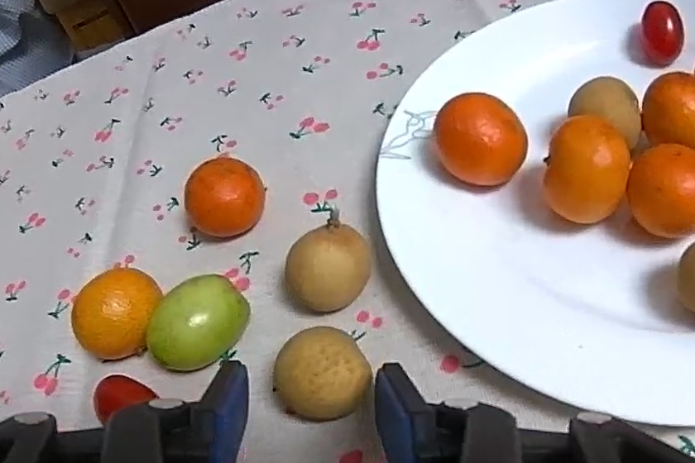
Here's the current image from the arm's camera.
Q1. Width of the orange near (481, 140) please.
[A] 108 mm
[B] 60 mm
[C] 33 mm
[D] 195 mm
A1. [C] 33 mm

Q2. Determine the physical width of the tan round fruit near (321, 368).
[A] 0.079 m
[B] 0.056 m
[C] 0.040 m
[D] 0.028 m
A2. [D] 0.028 m

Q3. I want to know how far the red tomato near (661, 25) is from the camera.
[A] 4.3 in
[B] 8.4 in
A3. [B] 8.4 in

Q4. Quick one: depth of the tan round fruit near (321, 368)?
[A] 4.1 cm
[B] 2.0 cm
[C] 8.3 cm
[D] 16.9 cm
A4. [D] 16.9 cm

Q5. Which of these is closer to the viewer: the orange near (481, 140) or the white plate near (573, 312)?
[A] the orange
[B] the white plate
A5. [B] the white plate

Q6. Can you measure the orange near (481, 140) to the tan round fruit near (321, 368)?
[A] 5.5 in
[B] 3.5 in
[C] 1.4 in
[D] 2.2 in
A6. [B] 3.5 in

